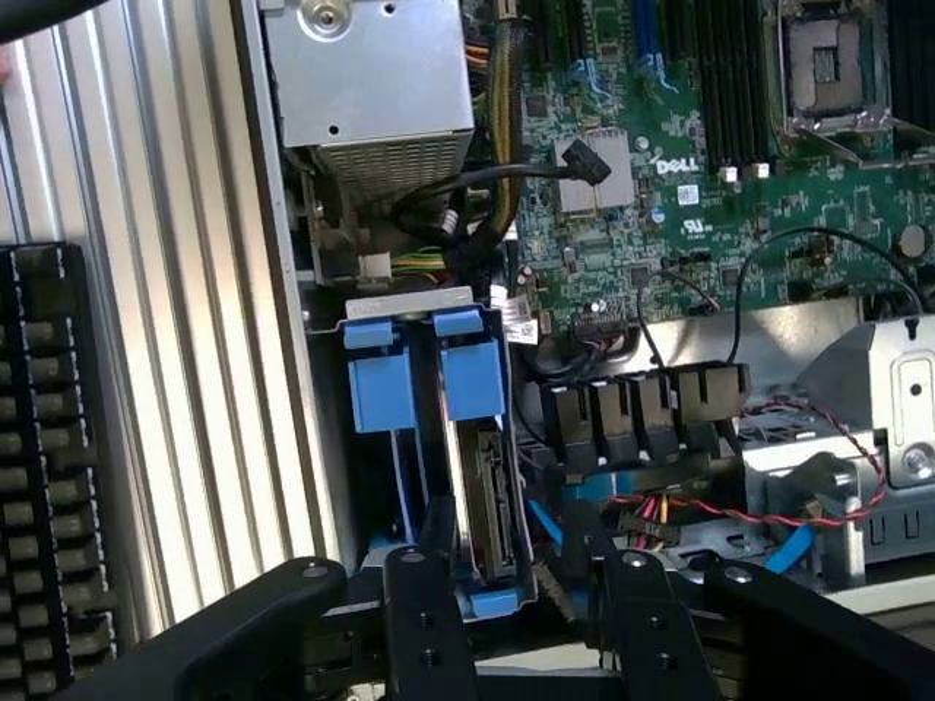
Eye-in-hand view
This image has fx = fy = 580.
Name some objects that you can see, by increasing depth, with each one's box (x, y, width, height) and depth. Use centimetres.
- silver heat sink: [263, 0, 210, 202], 18.7 cm
- black cable connector: [618, 511, 63, 35], 27.3 cm
- black cable connector: [443, 221, 60, 51], 27.5 cm
- black cable connector: [561, 139, 51, 48], 27.8 cm
- green motherboard: [517, 0, 418, 333], 35.0 cm

